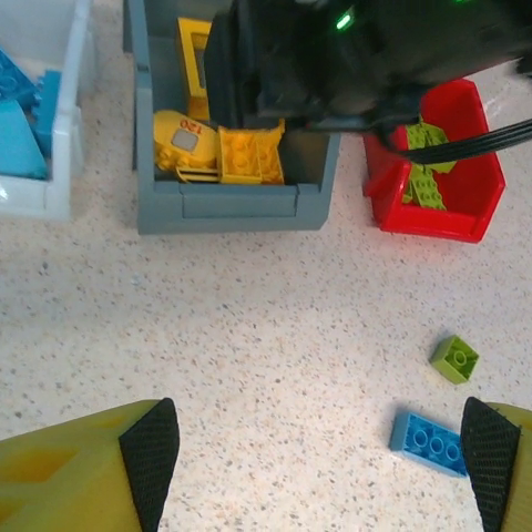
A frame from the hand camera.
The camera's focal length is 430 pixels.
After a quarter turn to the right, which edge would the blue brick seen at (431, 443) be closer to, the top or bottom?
bottom
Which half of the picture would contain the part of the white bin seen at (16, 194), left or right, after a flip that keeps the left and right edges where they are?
left
